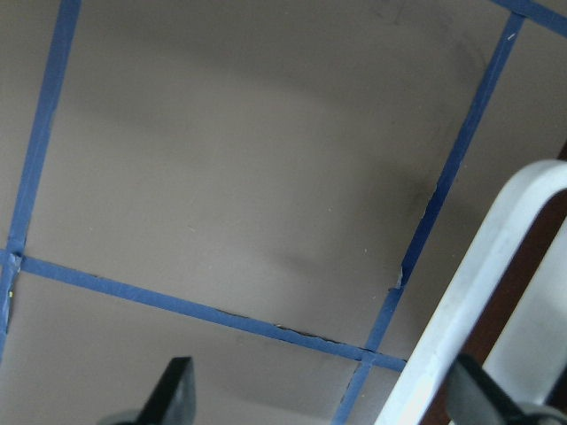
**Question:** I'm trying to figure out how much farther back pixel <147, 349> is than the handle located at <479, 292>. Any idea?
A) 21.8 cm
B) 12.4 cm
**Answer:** B)

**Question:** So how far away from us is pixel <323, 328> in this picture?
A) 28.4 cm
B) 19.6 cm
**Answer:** A)

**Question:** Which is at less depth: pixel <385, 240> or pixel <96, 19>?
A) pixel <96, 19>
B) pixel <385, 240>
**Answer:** A)

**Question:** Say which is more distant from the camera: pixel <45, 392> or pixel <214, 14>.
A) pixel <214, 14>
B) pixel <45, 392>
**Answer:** B)

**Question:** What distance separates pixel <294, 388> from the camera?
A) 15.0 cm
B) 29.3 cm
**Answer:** B)

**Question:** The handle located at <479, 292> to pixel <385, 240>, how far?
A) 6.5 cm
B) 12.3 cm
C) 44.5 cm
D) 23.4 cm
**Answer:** B)

